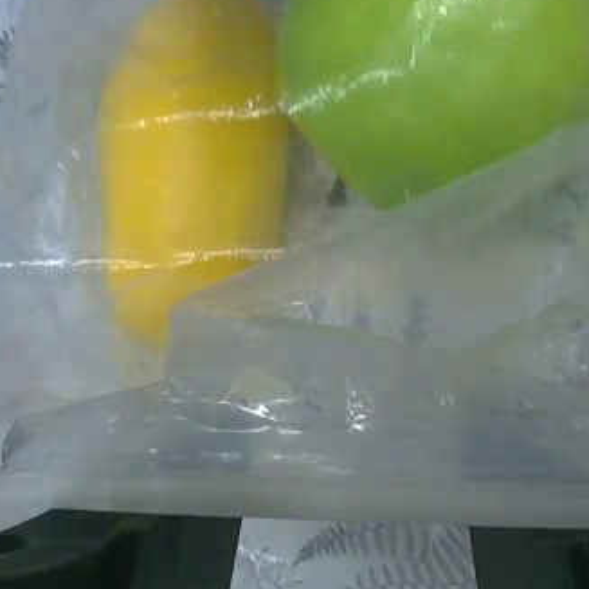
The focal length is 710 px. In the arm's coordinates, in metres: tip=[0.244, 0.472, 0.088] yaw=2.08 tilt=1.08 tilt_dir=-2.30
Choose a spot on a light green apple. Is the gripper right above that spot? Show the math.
Light green apple: at (451, 35)
Going straight down, the gripper lands at: (478, 416)
Error right in the image ≈ 0.023 m, after correcting for the viewing angle (in raw pixels, the point is left of the landing spot)
Error up in the image ≈ 0.080 m
Image right, in the arm's axes = (cos(yaw), sin(yaw)) = (cos(2.08), sin(2.08)) = (-0.487, 0.873)
Image up, in the arm's axes = (-sin(yaw), cos(yaw)) = (-0.873, -0.487)
Move = error right * image right + error up * image up = 0.023 * (-0.487, 0.873) + 0.080 * (-0.873, -0.487) = (-0.081, -0.019) m
Target = tip + move = (0.244, 0.472) + (-0.081, -0.019) = (0.163, 0.453) m
Length of the move = sqrt((-0.081)^2 + (-0.019)^2) = 0.083 m
Lined up (within 0.02 m)? 0.083 >= 0.02, so no
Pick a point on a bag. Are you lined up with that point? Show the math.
Bag: at (422, 155)
Going straight down, the gripper lands at: (478, 416)
Error right in the image ≈ 0.011 m, after correcting for the viewing angle (in raw pixels, the point is left of the landing spot)
Error up in the image ≈ 0.059 m
Image right, in the arm's axes = (cos(yaw), sin(yaw)) = (cos(2.08), sin(2.08)) = (-0.487, 0.873)
Image up, in the arm's axes = (-sin(yaw), cos(yaw)) = (-0.873, -0.487)
Move = error right * image right + error up * image up = 0.011 * (-0.487, 0.873) + 0.059 * (-0.873, -0.487) = (-0.057, -0.019) m
Target = tip + move = (0.244, 0.472) + (-0.057, -0.019) = (0.187, 0.453) m
Length of the move = sqrt((-0.057)^2 + (-0.019)^2) = 0.060 m
Lined up (within 0.02 m)? 0.060 >= 0.02, so no
